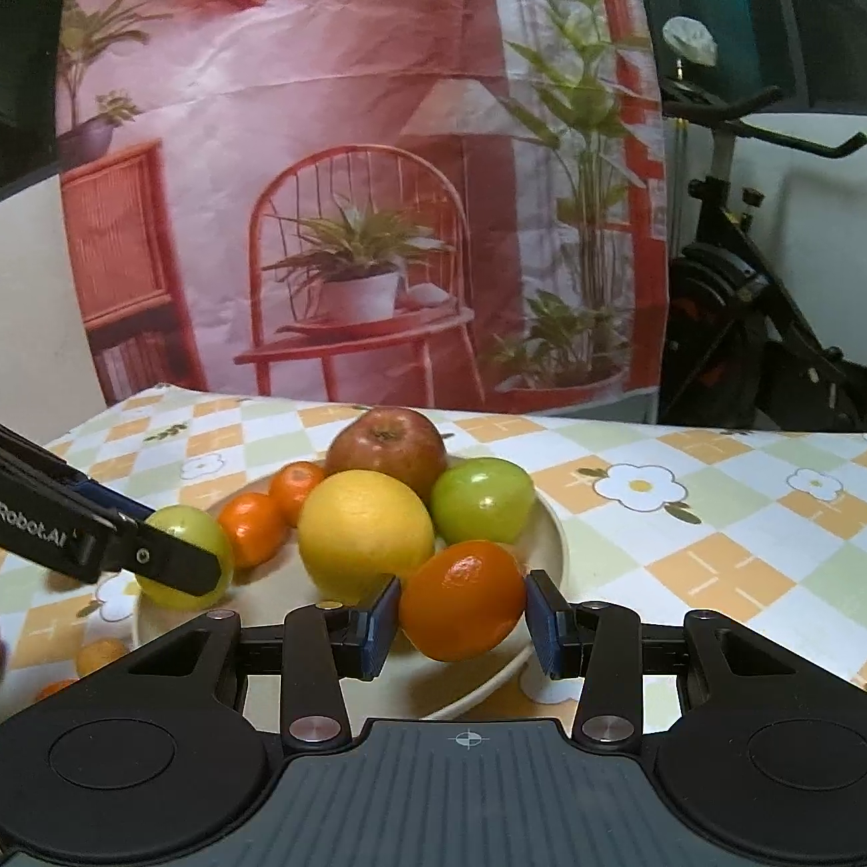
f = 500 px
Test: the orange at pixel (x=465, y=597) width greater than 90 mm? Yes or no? No
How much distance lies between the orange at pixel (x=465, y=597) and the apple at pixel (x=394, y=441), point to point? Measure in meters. Just about 0.123 m.
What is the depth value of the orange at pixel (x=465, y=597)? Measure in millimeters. Maybe 125 mm.
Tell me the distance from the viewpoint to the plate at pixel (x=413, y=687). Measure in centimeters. 16.8 cm from the camera.
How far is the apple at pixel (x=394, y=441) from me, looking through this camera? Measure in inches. Looks like 9.2 in.
